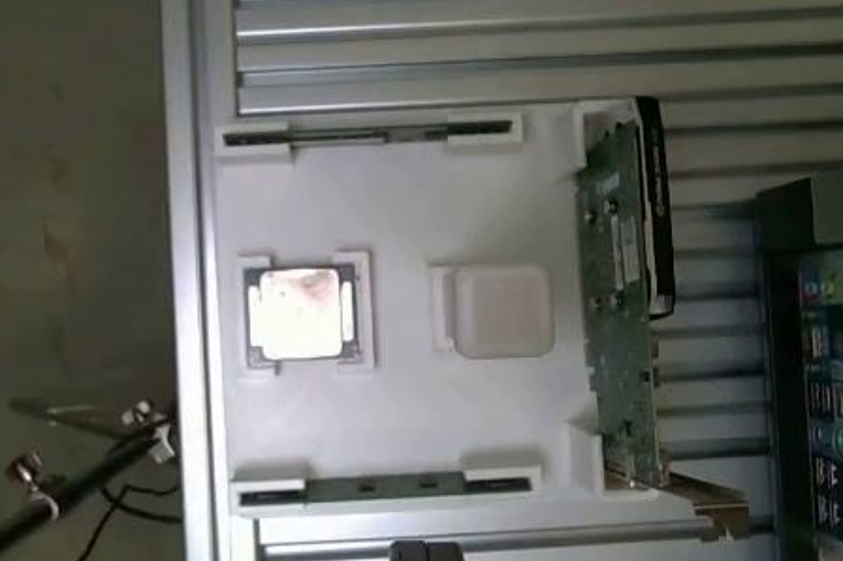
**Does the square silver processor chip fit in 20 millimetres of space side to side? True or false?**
false

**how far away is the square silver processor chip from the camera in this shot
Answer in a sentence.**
The square silver processor chip lies at roughly 351 millimetres from the camera.

